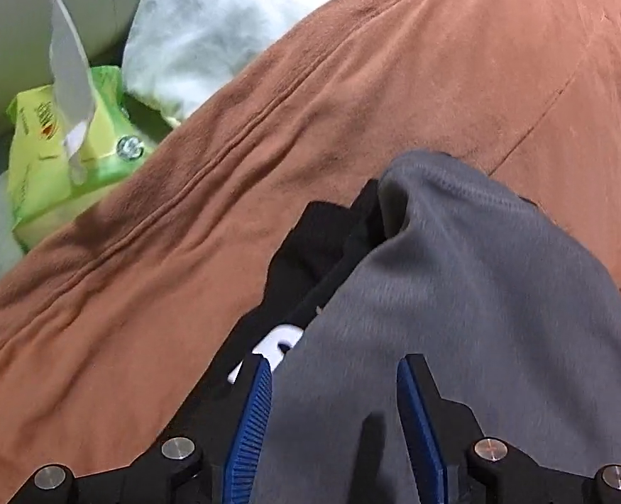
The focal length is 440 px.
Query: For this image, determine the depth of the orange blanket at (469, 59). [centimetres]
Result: approx. 21.9 centimetres
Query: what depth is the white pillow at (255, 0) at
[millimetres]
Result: approx. 241 millimetres
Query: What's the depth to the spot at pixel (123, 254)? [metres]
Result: approx. 0.209 metres
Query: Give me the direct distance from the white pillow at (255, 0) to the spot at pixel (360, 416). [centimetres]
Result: approx. 24.5 centimetres
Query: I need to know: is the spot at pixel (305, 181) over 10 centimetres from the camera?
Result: yes
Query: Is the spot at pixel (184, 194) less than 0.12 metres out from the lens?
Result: no
